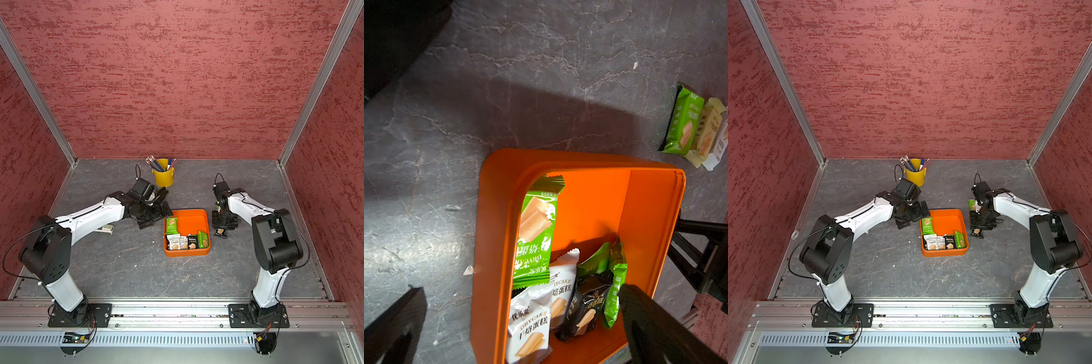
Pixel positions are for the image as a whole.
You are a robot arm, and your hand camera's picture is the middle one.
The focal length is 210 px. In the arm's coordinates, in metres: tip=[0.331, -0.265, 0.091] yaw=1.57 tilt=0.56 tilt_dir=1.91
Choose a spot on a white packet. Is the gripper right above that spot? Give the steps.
White packet: at (530, 318)
Spot straight below the gripper: (498, 260)
Error right in the picture ≈ 0.033 m
Error up in the picture ≈ -0.076 m
Picture right, in the arm's axes = (cos(yaw), sin(yaw)) = (cos(1.57), sin(1.57)) = (0.001, 1.000)
Picture up, in the arm's axes = (-sin(yaw), cos(yaw)) = (-1.000, 0.001)
Move = error right × picture right + error up × picture up = 0.033 × (0.001, 1.000) + (-0.076) × (-1.000, 0.001) = (0.076, 0.033) m
Goal = tip + move = (0.331, -0.265) + (0.076, 0.033) = (0.407, -0.232) m
Distance to move = √(0.076² + 0.033²) = 0.083 m
Lined up (within 0.02 m)? 0.083 ≥ 0.02, so no
